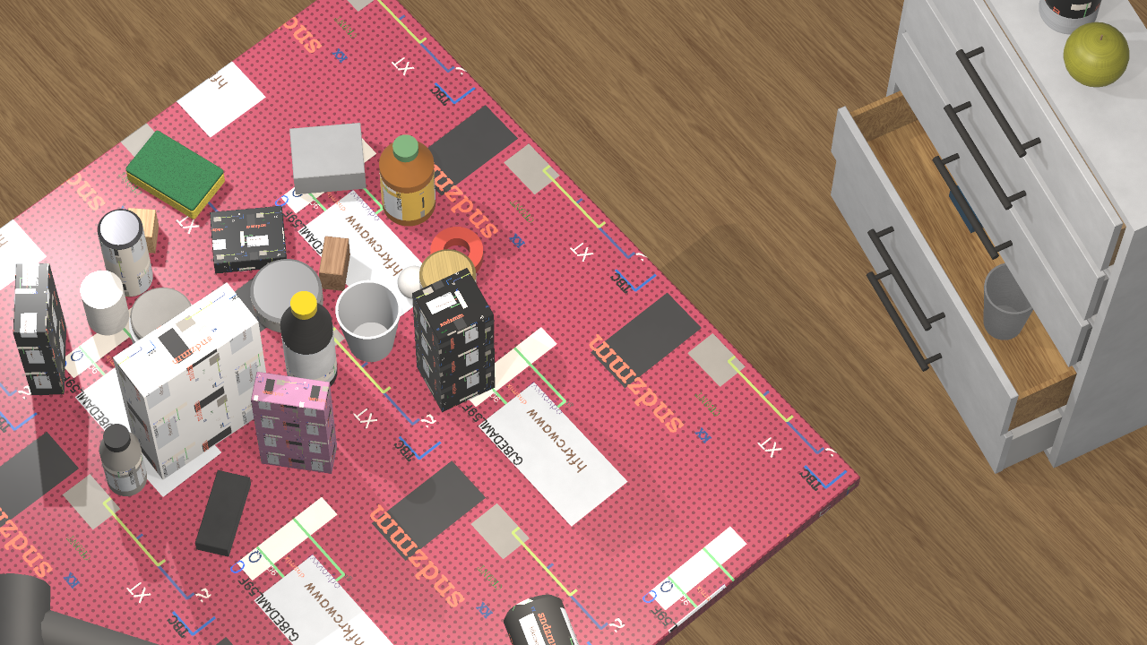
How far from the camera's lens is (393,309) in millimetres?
4197

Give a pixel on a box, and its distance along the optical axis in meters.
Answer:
(192, 380), 4.004 meters

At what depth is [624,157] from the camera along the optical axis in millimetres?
5356

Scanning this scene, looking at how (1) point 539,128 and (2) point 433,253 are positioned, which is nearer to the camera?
(2) point 433,253

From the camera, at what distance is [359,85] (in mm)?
4396

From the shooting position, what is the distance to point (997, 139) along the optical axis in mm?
4761

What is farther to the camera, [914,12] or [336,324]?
[914,12]

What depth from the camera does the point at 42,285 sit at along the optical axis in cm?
408.3

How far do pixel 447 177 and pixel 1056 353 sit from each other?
3.639ft

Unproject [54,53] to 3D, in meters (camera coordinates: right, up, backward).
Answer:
(-0.786, 0.407, -5.419)

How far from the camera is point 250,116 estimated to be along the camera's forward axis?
437.6 cm

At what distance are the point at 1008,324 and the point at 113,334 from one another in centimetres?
137.0

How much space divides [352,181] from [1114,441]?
4.568 feet

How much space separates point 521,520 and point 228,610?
353mm

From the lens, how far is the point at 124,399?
4.07 meters

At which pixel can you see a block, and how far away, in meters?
(223,513), 4.126 meters

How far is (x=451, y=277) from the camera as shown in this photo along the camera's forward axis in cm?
406.1

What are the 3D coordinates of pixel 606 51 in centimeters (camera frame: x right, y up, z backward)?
(5.0, 41.1, -543.3)
